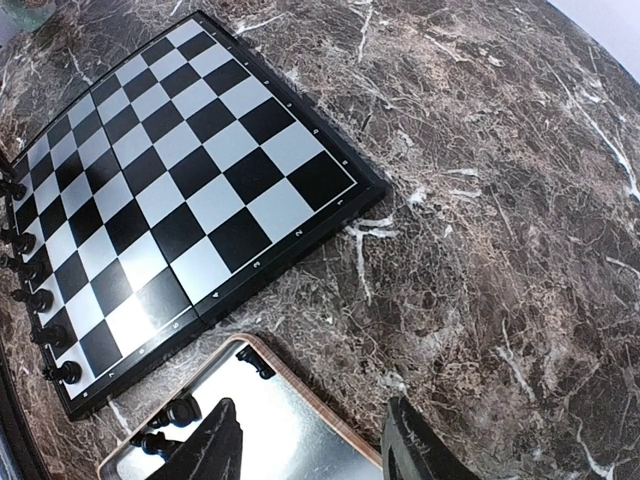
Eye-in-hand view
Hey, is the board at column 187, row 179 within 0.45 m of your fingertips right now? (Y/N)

Y.

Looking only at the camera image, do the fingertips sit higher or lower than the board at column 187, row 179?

Lower.

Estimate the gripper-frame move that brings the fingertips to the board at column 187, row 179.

0.087 m to the left, 0.028 m up, 0.161 m forward.

